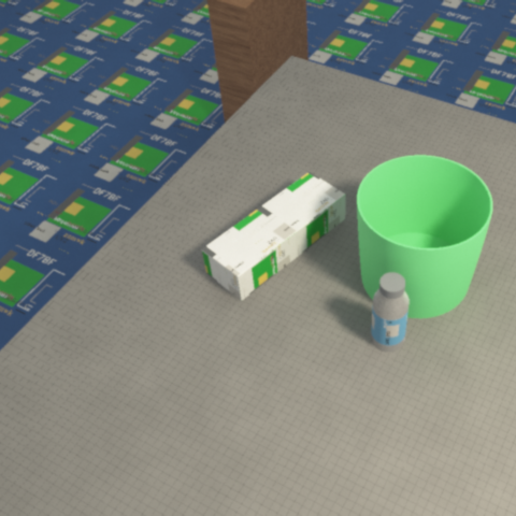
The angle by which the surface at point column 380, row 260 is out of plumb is 3 deg.
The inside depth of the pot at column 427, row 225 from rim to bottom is 0.14 m.
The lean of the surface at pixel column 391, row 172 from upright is 2 deg.
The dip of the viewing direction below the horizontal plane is 48 deg.
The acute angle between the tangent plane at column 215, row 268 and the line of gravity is 1 deg.
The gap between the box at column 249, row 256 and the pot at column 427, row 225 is 0.07 m.
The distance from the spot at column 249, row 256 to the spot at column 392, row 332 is 0.22 m.
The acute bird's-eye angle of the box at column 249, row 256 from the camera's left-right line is 43 deg.
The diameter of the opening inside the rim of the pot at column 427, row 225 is 0.16 m.
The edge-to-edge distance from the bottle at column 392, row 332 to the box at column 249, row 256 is 0.16 m.
